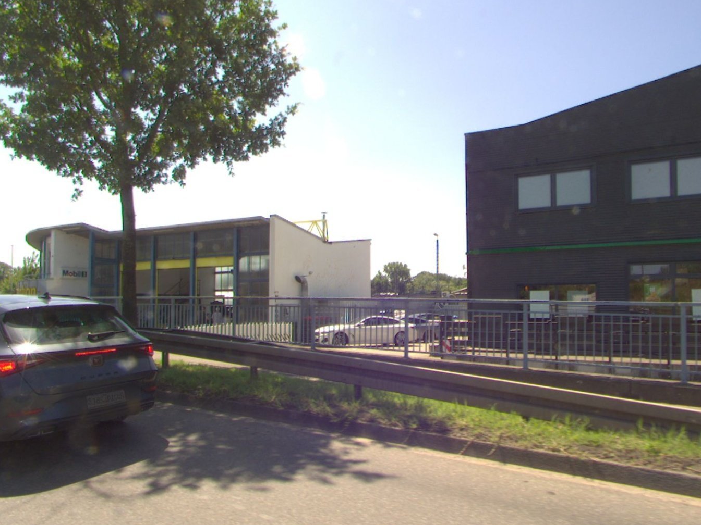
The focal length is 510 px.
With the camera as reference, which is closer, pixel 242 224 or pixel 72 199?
pixel 72 199

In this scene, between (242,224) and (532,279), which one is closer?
(532,279)

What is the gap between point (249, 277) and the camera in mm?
27368

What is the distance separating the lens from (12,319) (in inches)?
185

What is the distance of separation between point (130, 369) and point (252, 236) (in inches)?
899

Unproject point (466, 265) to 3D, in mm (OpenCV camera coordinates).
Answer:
(3915, 97, 17090)

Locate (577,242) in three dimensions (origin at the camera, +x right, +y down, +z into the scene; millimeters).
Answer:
(6974, -582, 15322)

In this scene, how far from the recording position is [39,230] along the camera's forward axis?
108 feet

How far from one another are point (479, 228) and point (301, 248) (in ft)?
44.7

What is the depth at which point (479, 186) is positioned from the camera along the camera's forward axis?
55.8 feet

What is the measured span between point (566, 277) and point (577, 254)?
74 centimetres

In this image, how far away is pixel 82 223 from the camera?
30396mm

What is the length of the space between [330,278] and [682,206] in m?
20.4

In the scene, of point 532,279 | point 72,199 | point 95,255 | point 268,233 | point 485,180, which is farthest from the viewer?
point 95,255

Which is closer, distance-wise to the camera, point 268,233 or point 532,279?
point 532,279

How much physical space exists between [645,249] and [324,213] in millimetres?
20678

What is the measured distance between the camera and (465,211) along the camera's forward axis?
676 inches

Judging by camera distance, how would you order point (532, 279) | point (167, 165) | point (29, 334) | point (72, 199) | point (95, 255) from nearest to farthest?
point (29, 334), point (167, 165), point (72, 199), point (532, 279), point (95, 255)

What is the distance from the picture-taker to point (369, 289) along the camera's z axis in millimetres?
35548

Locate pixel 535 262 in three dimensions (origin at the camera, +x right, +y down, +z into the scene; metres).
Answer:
(5.86, 0.01, 15.87)

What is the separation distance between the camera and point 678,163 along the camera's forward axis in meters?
14.2

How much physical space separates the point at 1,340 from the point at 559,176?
15.1m

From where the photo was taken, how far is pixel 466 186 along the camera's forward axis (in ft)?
56.3
